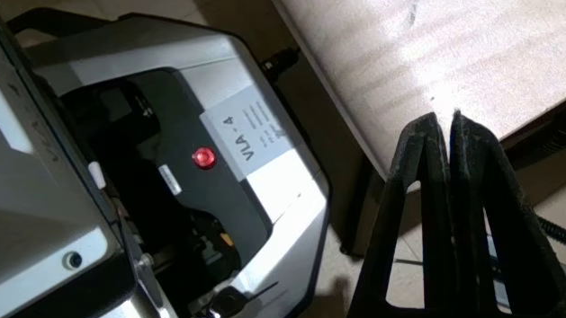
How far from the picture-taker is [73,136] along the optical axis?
1.534ft

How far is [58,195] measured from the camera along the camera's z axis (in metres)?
0.367

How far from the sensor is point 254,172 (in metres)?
0.784

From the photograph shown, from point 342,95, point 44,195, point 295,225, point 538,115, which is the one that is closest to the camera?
point 538,115

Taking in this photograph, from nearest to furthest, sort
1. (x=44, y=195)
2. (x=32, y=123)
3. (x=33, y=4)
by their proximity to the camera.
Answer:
(x=44, y=195), (x=32, y=123), (x=33, y=4)

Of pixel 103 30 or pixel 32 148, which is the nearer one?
pixel 32 148

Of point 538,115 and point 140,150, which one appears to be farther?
point 140,150

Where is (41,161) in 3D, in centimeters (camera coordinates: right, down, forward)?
(-14.0, 0.1, 37.8)

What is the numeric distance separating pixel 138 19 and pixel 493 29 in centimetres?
66.9

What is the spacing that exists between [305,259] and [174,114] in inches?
10.20

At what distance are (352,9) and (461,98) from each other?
2.55 inches

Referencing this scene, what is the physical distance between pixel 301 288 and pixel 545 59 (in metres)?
0.579

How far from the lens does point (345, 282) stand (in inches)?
40.67

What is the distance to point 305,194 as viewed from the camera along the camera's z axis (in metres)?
0.773

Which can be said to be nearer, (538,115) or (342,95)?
(538,115)

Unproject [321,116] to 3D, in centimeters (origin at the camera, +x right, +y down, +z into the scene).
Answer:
(7.3, -7.7, 104.6)

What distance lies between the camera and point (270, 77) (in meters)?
0.830

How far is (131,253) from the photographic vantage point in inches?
16.76

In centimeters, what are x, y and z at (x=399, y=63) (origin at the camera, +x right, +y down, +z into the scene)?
(5.3, -4.4, 25.9)

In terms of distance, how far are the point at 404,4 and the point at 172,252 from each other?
2.119 feet

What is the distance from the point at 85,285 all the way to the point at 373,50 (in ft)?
0.836

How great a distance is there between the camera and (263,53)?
106.5 centimetres

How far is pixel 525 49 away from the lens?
0.829ft
